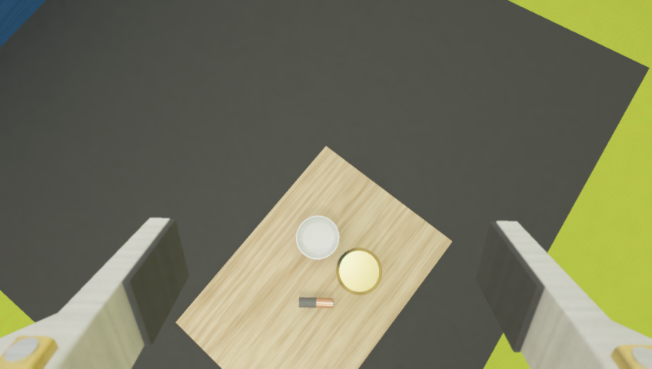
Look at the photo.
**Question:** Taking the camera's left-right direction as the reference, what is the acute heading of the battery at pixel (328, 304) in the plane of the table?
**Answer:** 1 degree

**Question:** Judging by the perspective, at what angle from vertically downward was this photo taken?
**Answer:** 14 degrees

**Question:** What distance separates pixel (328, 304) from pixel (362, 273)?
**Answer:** 13.5cm

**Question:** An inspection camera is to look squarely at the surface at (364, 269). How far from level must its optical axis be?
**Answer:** 90 degrees

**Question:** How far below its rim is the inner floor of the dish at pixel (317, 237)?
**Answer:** 1.4cm

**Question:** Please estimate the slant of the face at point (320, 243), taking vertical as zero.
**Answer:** 90 degrees

